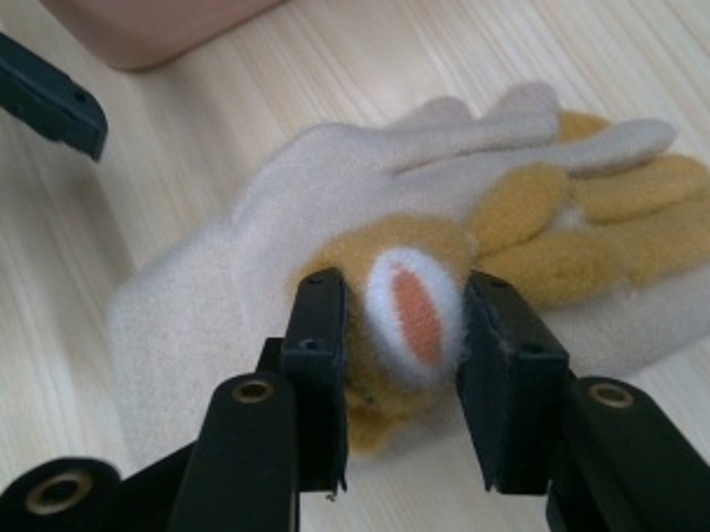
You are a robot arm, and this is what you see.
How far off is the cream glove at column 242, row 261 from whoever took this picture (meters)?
0.124 meters
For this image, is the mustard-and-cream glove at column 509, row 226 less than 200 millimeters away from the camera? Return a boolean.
true
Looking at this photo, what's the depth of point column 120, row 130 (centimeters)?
22.3 centimeters
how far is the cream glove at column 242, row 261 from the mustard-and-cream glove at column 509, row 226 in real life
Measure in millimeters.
63 millimeters
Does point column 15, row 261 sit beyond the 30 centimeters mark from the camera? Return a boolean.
false
